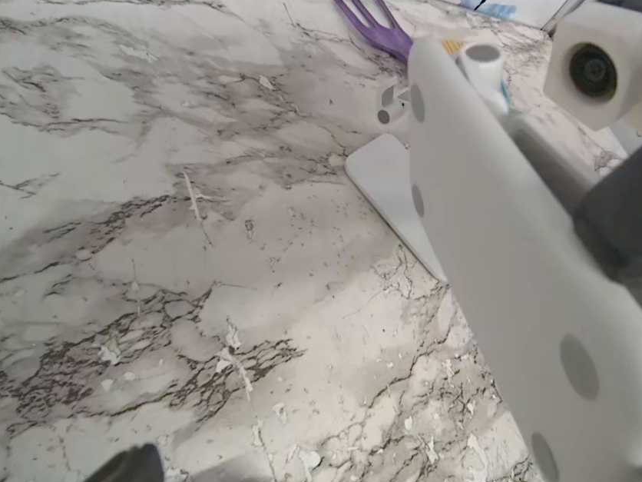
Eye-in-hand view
What is the true 3D distance from point (417,269) to point (103,129), in meters?
about 0.209 meters
Is point (103,129) nearer the camera than point (254,460), or is it the reverse?
point (254,460)
Give the depth of point (246,341) relative to the camera. Give it in meters.
about 0.280 meters
What's the camera depth reading for point (62,41), in meters?
about 0.316 meters
Guess how far point (350,278) is from the lens. Give it in meters.
about 0.329 meters
I want to know how far point (417,269) is from the camera. Give it in meters.
about 0.359 meters
Please estimate how far point (350,278) lies from point (62,41). Give it in meters.
about 0.213 meters
